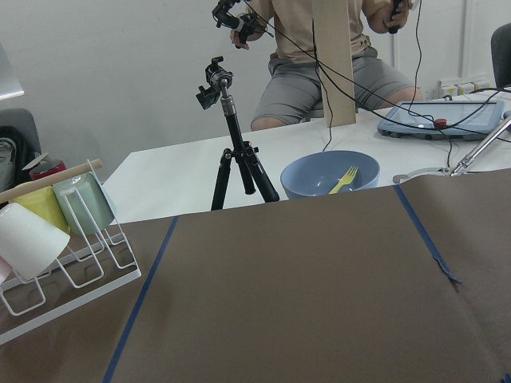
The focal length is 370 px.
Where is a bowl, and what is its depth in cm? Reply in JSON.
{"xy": [311, 175], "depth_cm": 81.0}
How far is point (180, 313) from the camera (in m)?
0.48
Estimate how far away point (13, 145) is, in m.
1.92
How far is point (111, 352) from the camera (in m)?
0.45
